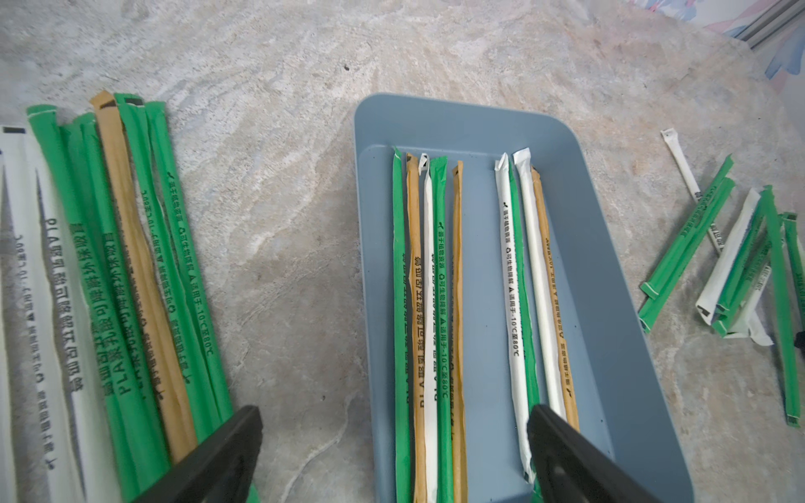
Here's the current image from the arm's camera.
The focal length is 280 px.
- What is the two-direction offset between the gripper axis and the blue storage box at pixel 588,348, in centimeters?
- 14.5cm to the right, 6.9cm down
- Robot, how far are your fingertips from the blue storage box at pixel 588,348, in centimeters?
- ~18.9cm
